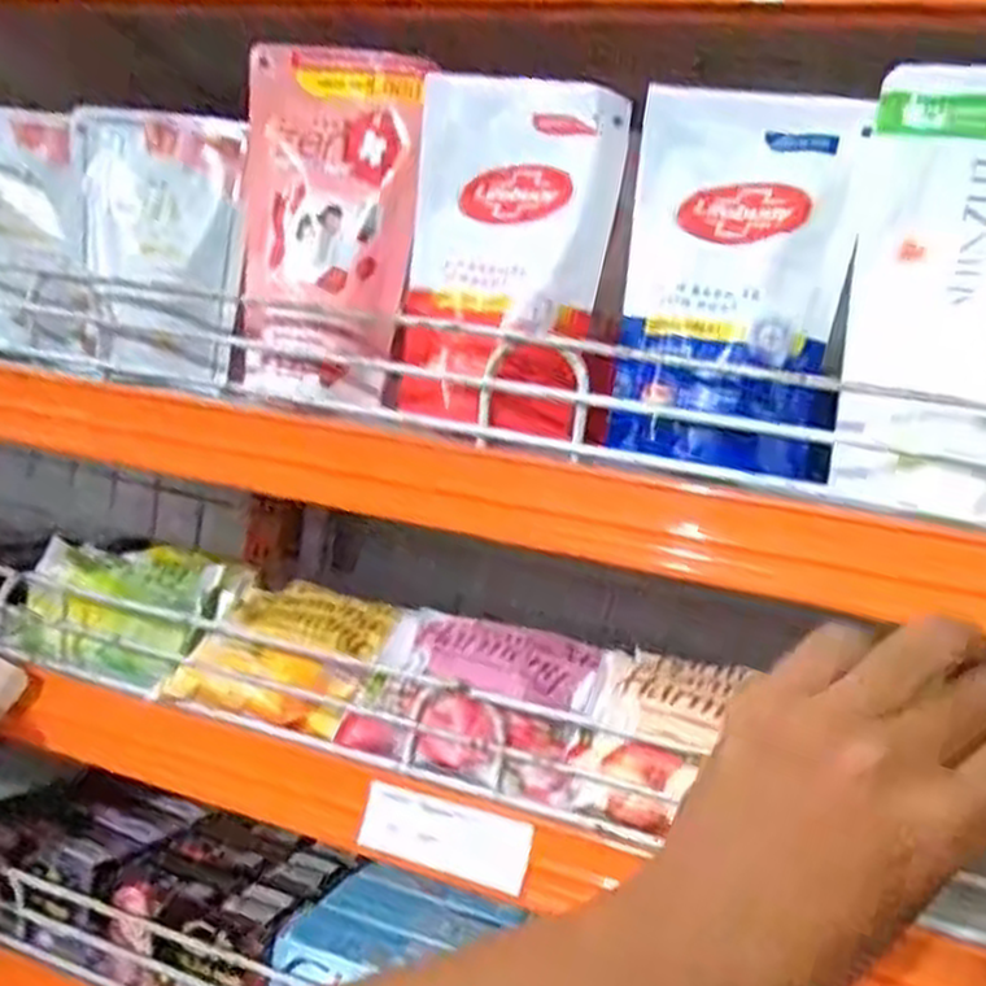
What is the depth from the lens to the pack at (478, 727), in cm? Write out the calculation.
Edge pixels: (346, 715), (573, 780)
Real span parallel to the image plane ≈ 10.6 cm
Apparent span = √((573 − 346)² + (780 − 715)²) = 236 px
Focal length ≈ 1030 px
Distance from the camera = focal length × real span / apparent span = 1030 × 10.6 / 236 = 46.3 cm
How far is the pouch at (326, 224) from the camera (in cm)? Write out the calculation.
Edge pixels: (343, 48), (305, 399)
Real span parallel to the image plane ≈ 15.6 cm
Apparent span = √((343 − 305)² + (399 − 48)²) = 353 px
Distance from the camera = focal length × real span / apparent span = 1030 × 15.6 / 353 = 45.5 cm
